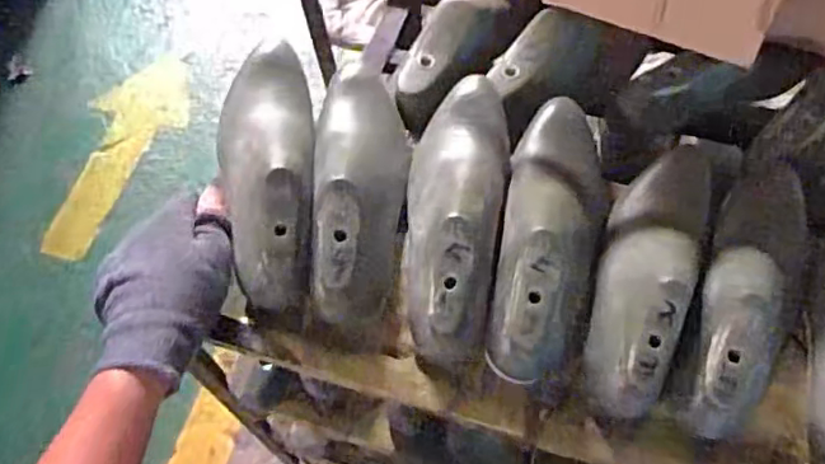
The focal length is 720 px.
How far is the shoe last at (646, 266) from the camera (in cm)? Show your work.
Opposite edges: (673, 148), (620, 420)
Real span ≈ 20.8 cm
Apparent span = √((673 − 620)² + (420 − 148)²) = 277 px
Distance = focal length × real span / apparent span = 720 × 20.8 / 277 = 54.1 cm
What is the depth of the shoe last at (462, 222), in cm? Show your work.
Opposite edges: (473, 74), (429, 363)
Real span ≈ 22.4 cm
Apparent span = √((473 − 429)² + (363 − 74)²) = 292 px
Distance = focal length × real span / apparent span = 720 × 22.4 / 292 = 55.2 cm
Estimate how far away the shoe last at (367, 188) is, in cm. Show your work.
Opposite edges: (367, 73), (350, 337)
Real span ≈ 21.5 cm
Apparent span = √((367 − 350)² + (337 − 73)²) = 265 px
Distance = focal length × real span / apparent span = 720 × 21.5 / 265 = 58.4 cm
